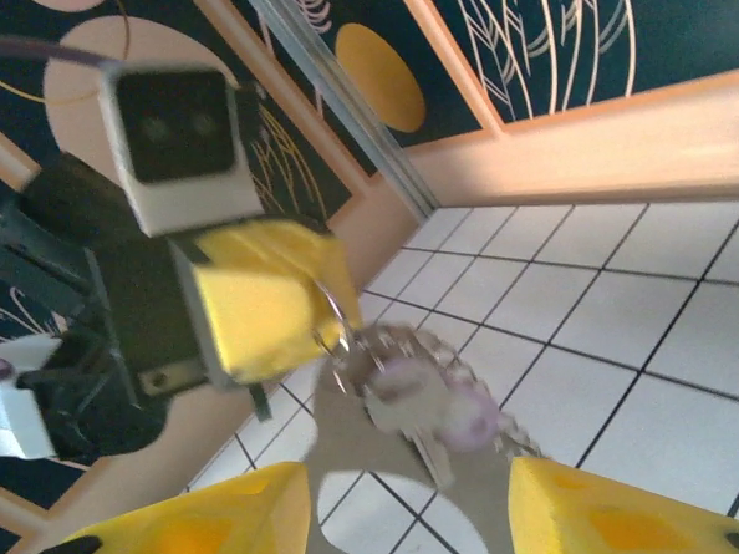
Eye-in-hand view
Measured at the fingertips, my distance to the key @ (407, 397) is two inches.
